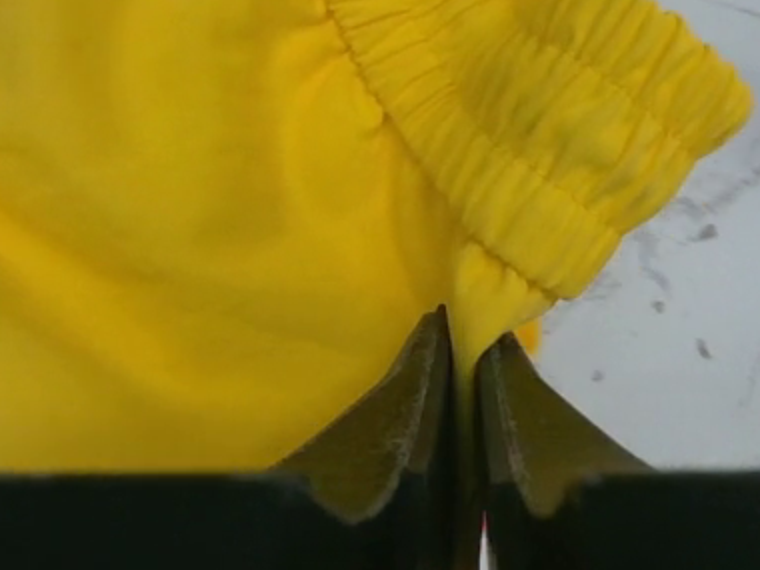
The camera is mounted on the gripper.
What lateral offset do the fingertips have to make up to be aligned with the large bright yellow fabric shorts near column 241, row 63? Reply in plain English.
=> Estimate: 5.2 centimetres to the left.
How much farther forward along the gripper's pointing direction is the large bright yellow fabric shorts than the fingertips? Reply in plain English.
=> Roughly 6.7 centimetres ahead of the tips.
